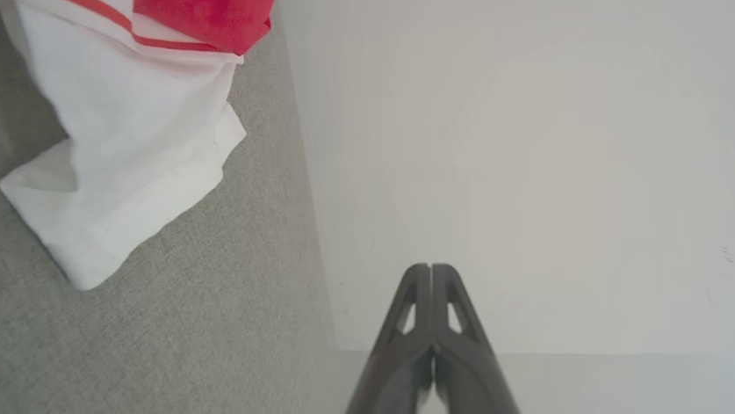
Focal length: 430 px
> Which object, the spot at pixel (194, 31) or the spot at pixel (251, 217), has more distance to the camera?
spot at pixel (251, 217)
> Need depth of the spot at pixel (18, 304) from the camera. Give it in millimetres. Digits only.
150
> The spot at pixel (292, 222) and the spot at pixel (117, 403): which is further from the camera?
spot at pixel (292, 222)
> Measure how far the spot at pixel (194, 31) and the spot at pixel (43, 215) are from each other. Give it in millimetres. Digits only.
101
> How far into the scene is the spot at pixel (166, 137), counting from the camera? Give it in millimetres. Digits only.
194
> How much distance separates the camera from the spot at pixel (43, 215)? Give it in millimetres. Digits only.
150
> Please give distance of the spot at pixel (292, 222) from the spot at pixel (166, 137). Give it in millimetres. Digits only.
177
